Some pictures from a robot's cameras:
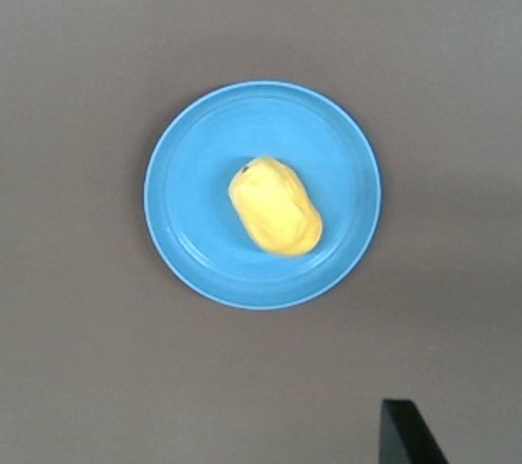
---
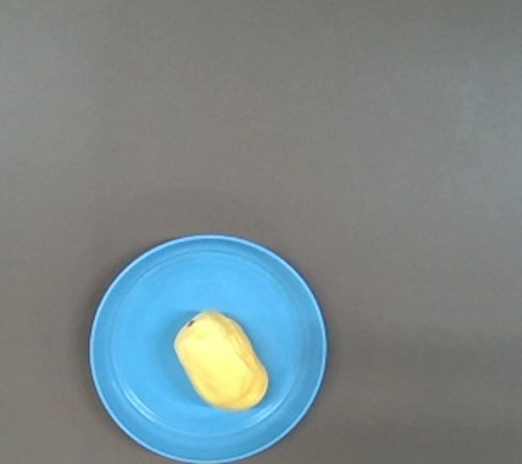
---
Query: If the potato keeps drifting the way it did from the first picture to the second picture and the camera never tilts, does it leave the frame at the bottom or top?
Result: Bottom.
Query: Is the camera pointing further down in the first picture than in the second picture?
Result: Yes.
